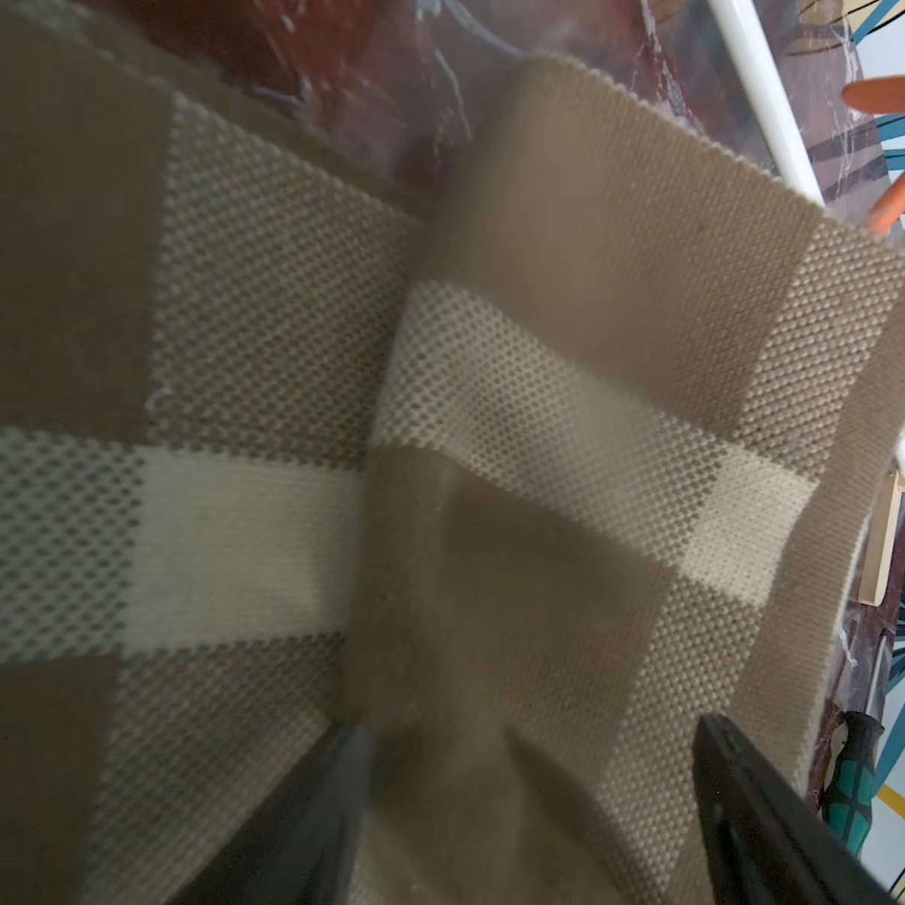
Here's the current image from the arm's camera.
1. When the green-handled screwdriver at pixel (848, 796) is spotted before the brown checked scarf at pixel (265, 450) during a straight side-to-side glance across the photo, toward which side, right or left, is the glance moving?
left
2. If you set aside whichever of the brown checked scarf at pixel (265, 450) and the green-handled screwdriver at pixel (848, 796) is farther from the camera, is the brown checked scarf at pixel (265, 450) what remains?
yes
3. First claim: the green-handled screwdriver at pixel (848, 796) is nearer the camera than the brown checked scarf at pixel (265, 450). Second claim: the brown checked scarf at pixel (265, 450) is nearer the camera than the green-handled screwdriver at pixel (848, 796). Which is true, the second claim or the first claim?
the second claim
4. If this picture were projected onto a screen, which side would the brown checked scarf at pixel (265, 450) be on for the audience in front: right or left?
left
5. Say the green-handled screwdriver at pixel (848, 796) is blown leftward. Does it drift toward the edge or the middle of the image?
the middle
